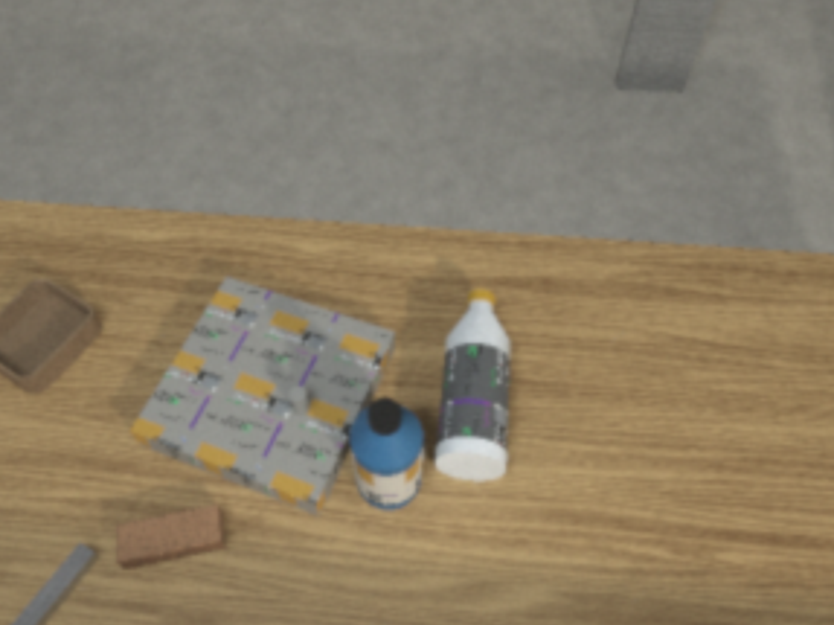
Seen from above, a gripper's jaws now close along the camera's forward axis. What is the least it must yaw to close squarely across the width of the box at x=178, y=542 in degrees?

13 deg

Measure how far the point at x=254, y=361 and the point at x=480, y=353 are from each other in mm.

238 millimetres

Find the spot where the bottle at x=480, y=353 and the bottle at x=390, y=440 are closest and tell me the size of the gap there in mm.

13 millimetres

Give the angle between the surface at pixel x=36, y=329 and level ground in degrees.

1 deg

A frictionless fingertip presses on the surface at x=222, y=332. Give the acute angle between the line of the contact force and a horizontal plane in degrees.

90 deg

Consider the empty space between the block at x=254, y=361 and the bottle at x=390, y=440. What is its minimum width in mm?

16 millimetres

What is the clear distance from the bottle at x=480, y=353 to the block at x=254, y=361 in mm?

56 millimetres

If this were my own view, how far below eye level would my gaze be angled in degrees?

57 deg

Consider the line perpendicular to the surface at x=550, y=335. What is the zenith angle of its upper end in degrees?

0 deg

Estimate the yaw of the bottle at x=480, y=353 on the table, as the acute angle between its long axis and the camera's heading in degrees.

5 deg

